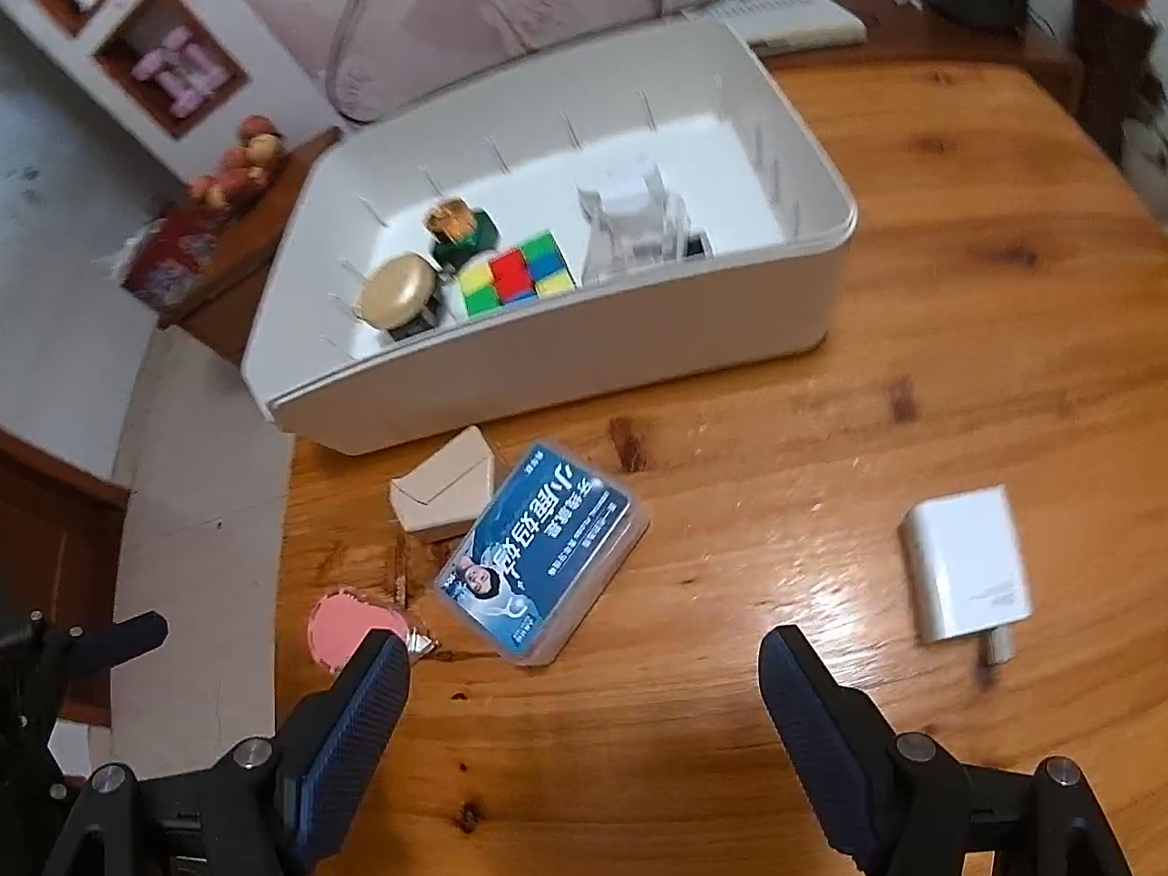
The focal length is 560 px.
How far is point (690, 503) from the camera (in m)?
0.243
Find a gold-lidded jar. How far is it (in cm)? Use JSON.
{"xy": [395, 291], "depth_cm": 30.1}
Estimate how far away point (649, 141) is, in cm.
33.6
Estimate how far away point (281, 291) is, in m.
0.284
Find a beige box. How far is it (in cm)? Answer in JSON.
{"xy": [447, 495], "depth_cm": 25.7}
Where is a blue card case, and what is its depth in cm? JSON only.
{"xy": [540, 559], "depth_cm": 22.0}
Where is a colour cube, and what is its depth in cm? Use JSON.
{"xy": [513, 271], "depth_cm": 25.3}
